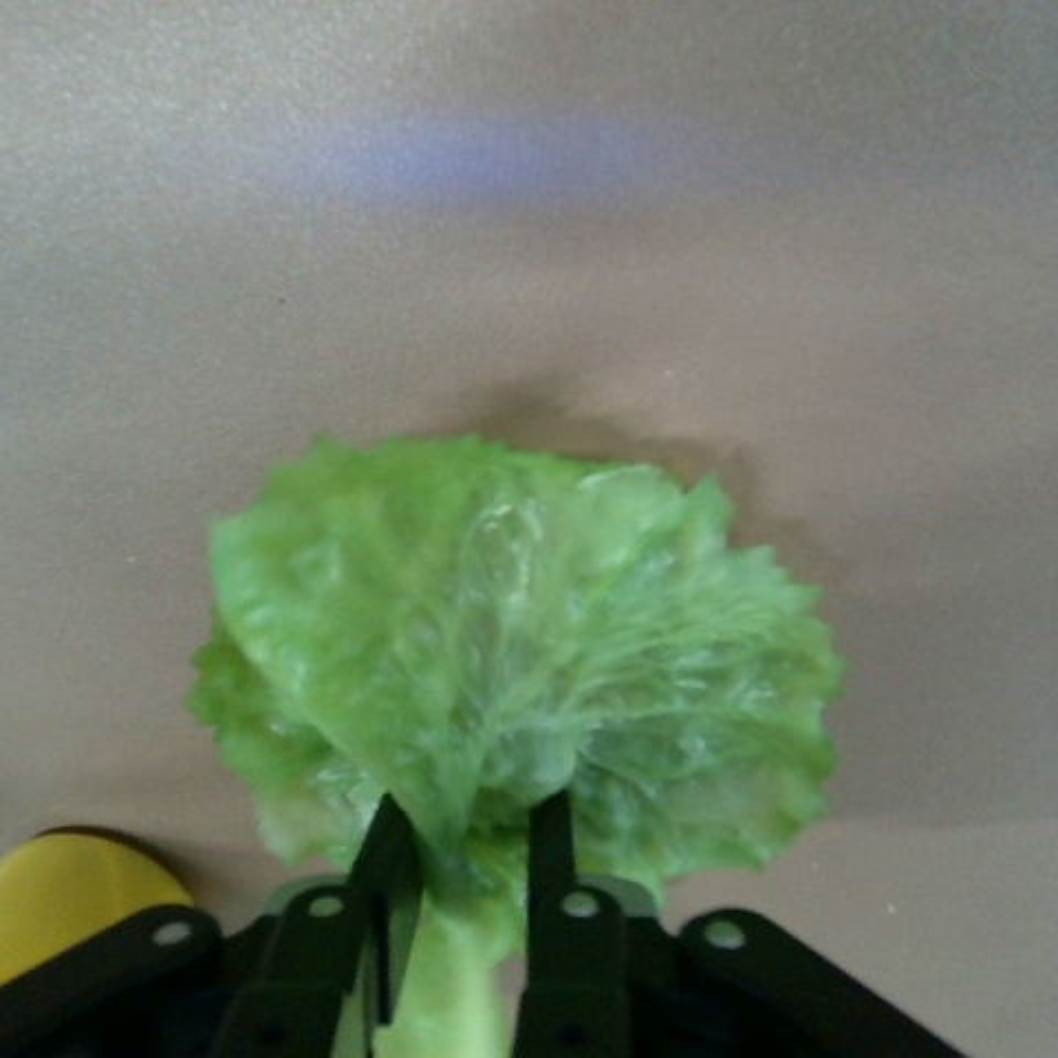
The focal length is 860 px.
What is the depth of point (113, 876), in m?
0.17
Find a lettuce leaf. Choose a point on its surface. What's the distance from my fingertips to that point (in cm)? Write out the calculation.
Where the fingertips would meet: pixel (478, 843), depth ≈ 16.4 cm
Lettuce leaf: pixel (468, 627), depth ≈ 12.0 cm
Ahead = object depth - fingertip depth = 12.0 - 16.4 = -4.4 cm
Right of the fingertips ≈ 0.2 cm
Down from the fingertips ≈ -4.7 cm
Total distance = √(ahead² + right² + down²) = √((-4.4)² + 0.2² + (-4.7)²) = 6.4 cm
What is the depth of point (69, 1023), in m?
0.09
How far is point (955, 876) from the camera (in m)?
0.16
